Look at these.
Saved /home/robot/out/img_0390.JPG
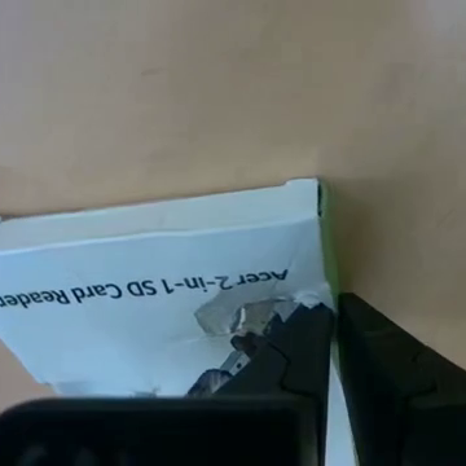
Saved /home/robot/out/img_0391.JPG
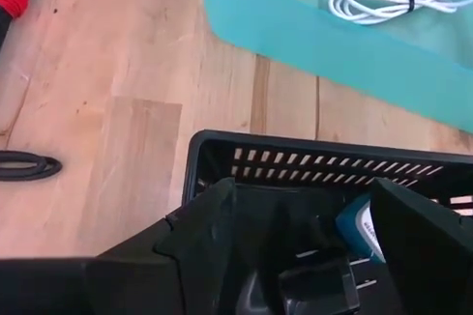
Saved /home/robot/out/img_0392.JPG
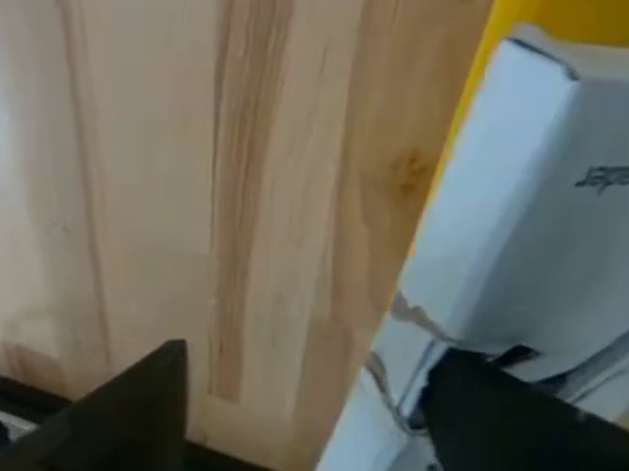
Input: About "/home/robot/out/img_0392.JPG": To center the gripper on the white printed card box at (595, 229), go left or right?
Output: right
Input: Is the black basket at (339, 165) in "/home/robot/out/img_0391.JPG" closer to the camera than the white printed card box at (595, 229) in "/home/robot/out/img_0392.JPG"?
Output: no
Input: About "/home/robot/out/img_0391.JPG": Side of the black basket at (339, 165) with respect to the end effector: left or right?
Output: right
